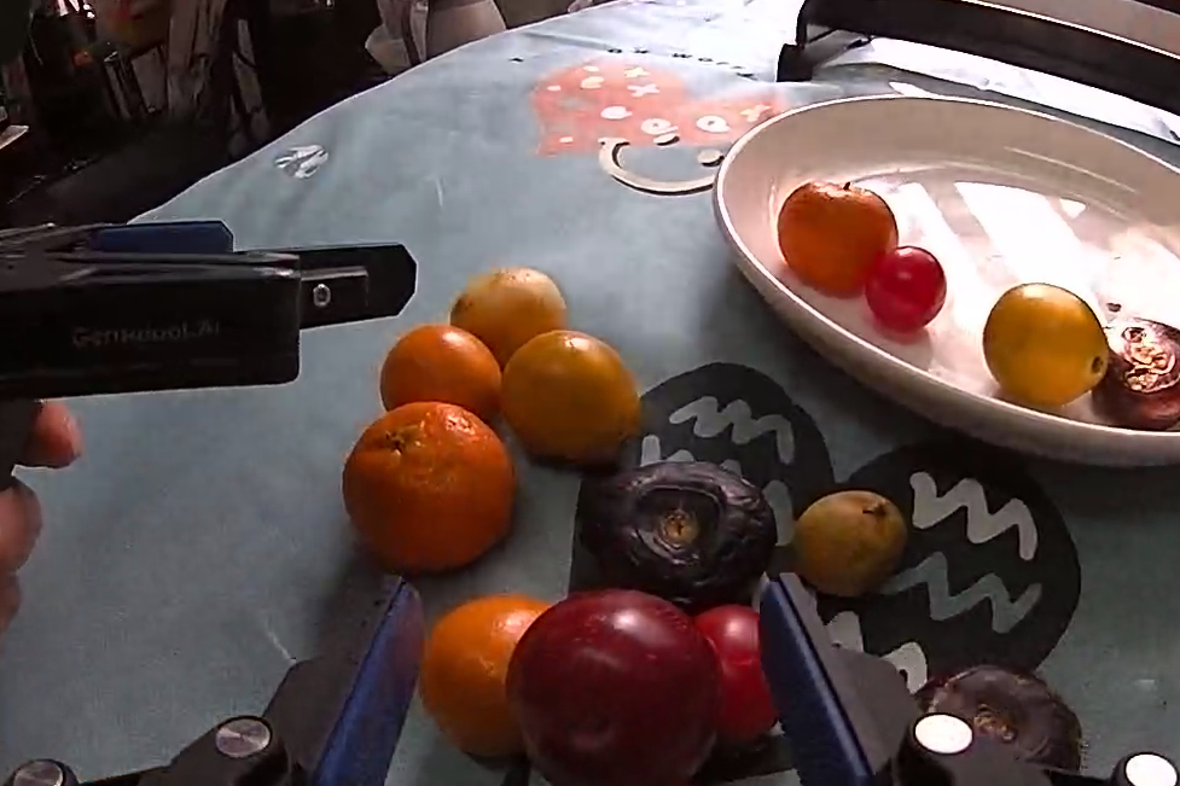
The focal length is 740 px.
> Depth-wise, the tangerine at (426,479) or the white plate: which comes first?
tangerine
> How wide is the tangerine at (426,479) from the gripper's point of view, in cm? Number only.
4.5
> Work out how far the dark fruit at (1151,386) is from the camera's viewpoint. (Unit: cm) Number only.
18.0
